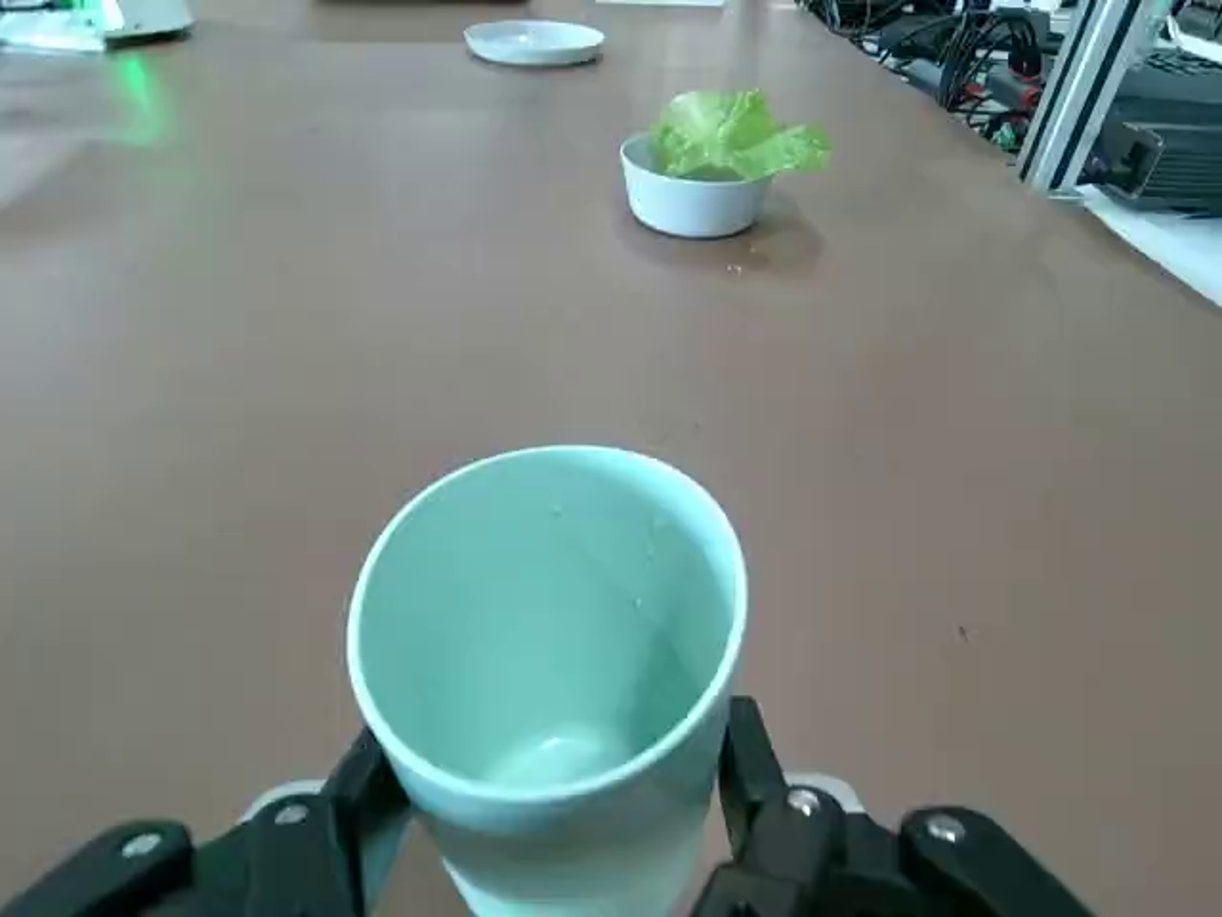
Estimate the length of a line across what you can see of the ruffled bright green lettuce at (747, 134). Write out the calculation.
Real size ≈ 13.3 cm
Endpoints: (652, 134), (823, 134)
Apparent size = 823 − 652 = 171 px
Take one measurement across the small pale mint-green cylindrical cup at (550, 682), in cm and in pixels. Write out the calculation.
Real size ≈ 5.8 cm
Endpoints: (352, 682), (730, 682)
Apparent size = 730 − 352 = 378 px
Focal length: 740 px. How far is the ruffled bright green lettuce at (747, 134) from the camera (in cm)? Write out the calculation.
Depth = focal length × real size ÷ apparent size = 740 × 13.3 ÷ 171 = 57.6 cm
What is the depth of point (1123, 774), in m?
0.246
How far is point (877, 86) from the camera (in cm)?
92.5
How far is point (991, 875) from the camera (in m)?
0.087
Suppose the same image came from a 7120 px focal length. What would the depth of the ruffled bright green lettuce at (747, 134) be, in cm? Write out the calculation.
Depth = focal length × real size ÷ apparent size = 7120 × 13.3 ÷ 171 = 553.8 cm
